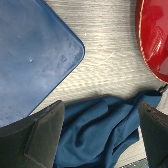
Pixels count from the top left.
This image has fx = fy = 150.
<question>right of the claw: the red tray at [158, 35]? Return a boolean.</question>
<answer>True</answer>
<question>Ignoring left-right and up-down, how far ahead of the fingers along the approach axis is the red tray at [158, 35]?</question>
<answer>15.5 cm.</answer>
